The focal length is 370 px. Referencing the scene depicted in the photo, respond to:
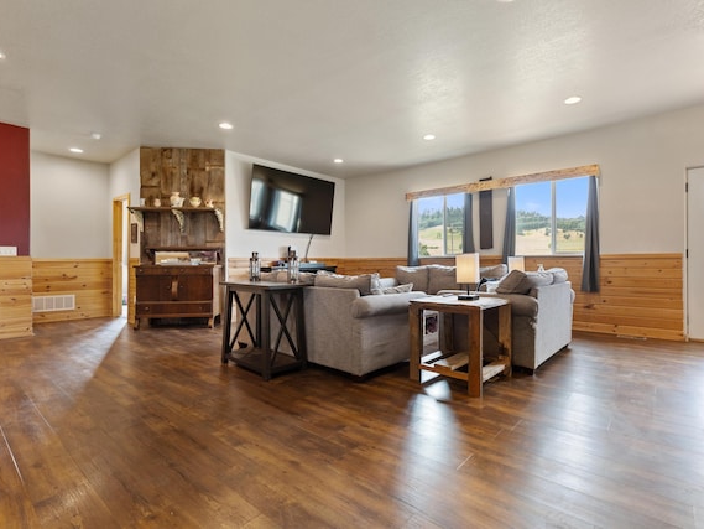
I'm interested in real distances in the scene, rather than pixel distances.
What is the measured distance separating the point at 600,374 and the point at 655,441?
3.97 feet

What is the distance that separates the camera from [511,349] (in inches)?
120

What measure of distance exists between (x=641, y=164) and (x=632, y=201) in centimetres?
47

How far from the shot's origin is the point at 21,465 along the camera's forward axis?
180 centimetres

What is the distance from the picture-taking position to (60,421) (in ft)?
7.51

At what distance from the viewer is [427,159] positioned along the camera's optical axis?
21.0 ft

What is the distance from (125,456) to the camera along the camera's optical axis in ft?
6.11

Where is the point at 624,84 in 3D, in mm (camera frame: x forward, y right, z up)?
(3577, 2748, 1807)

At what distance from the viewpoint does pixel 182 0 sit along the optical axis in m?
2.52

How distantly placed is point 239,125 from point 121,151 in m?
2.55

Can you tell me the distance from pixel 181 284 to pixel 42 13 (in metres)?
3.45

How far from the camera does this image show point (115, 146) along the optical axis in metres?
5.86

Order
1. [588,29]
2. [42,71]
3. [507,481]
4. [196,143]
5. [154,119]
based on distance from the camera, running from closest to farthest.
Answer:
[507,481] → [588,29] → [42,71] → [154,119] → [196,143]

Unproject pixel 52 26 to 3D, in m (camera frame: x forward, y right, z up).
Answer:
(2.83, -2.22, 1.77)

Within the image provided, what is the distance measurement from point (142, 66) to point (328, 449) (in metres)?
3.57

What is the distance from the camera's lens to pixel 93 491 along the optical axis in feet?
5.18

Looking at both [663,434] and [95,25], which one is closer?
[663,434]

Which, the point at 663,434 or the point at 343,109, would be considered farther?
the point at 343,109

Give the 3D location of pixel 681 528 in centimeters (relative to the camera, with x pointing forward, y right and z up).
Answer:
(125, 117, -93)

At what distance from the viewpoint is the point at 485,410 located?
7.58 ft

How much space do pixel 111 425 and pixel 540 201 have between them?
565 cm

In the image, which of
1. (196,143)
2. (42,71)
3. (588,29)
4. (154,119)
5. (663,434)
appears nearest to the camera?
(663,434)
